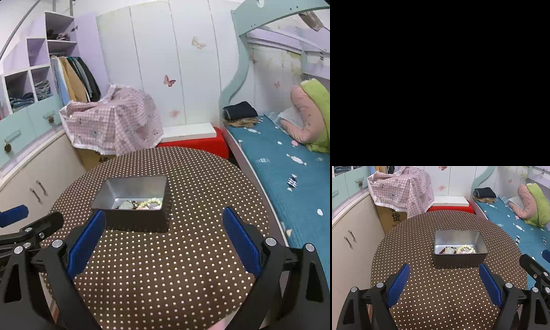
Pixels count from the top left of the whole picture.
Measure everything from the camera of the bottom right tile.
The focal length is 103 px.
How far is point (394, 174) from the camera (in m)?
1.055
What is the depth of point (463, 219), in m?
0.496
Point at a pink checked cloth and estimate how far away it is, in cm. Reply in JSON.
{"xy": [402, 192], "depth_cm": 78.7}
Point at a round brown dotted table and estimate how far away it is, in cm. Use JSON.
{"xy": [415, 245], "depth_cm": 35.6}
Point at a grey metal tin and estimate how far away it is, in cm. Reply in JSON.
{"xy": [459, 259], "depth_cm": 26.1}
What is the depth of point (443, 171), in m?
1.353
